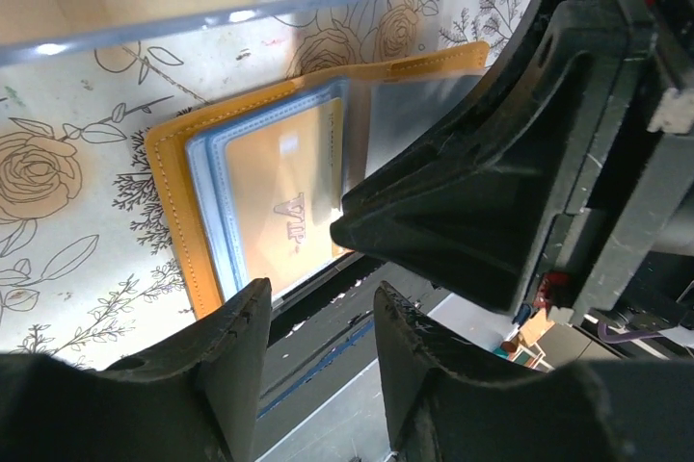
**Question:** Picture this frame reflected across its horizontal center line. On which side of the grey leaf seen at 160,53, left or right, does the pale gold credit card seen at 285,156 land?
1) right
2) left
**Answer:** 1

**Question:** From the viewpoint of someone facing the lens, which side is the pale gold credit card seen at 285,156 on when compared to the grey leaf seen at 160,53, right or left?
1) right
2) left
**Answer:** 2

